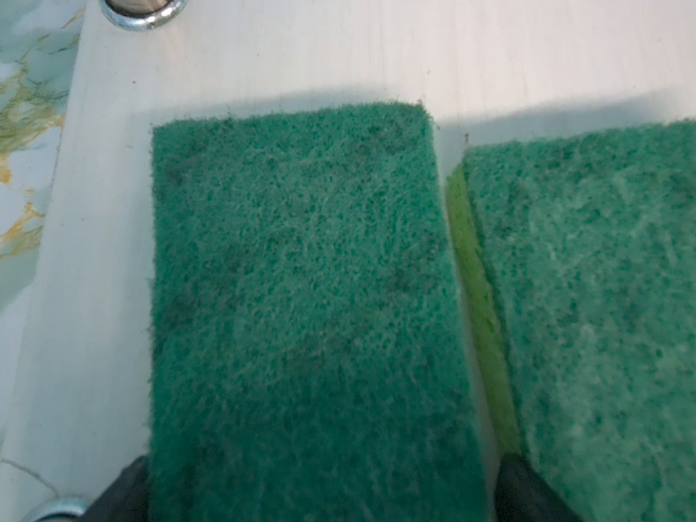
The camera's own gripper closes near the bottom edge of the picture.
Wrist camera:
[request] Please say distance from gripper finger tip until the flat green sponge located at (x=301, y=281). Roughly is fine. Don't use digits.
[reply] Four centimetres
